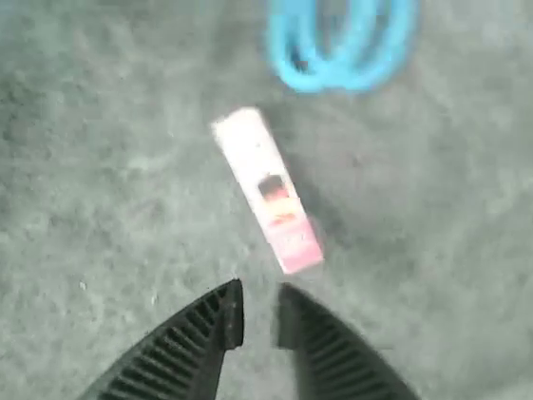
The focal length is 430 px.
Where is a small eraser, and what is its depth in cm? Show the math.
Position in the image: (268, 203)
Opposite edges: (231, 113), (308, 266)
Apparent size = √((308 − 231)² + (266 − 113)²) = 171 px
True size ≈ 6.6 cm
Distance from the camera = focal length × true size ÷ apparent size = 430 × 6.6 ÷ 171 = 16.6 cm
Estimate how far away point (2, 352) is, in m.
0.188
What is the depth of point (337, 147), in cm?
16.2
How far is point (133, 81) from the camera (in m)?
0.153
